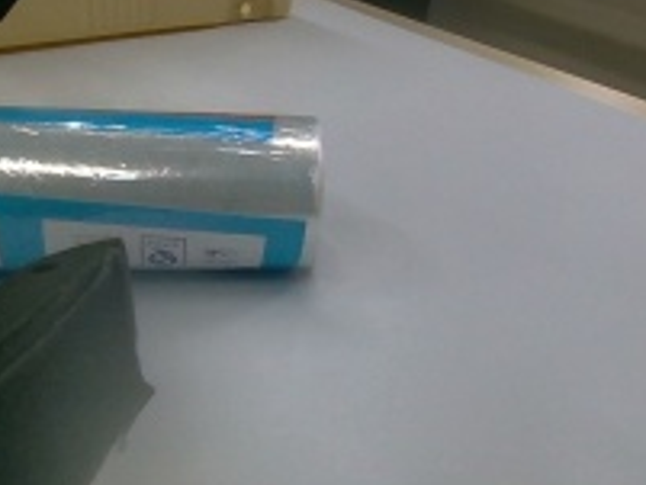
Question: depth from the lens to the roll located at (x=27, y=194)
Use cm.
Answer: Maybe 24.3 centimeters.

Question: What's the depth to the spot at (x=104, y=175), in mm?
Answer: 245 millimeters.

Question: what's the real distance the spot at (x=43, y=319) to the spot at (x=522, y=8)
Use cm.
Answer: Roughly 189.1 centimeters in a straight line.

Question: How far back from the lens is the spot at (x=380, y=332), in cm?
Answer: Close to 25.3 centimeters.

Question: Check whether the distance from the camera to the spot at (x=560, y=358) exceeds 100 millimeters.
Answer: Yes

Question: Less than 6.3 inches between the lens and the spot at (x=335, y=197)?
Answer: No

